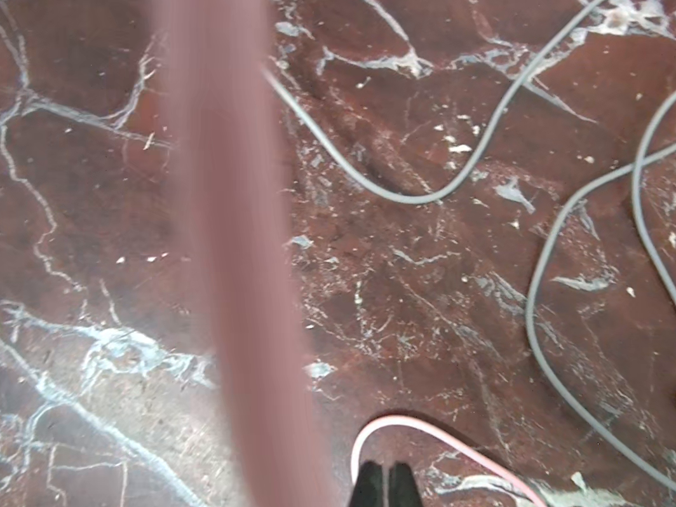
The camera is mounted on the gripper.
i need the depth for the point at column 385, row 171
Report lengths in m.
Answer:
0.239 meters
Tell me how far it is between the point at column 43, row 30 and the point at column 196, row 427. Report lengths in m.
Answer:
0.217 meters
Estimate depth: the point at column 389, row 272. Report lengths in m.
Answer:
0.233 meters
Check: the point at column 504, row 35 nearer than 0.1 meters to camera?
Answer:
no
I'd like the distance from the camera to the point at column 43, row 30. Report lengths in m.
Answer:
0.249 meters
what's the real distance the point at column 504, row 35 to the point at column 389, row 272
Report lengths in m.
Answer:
0.151 meters
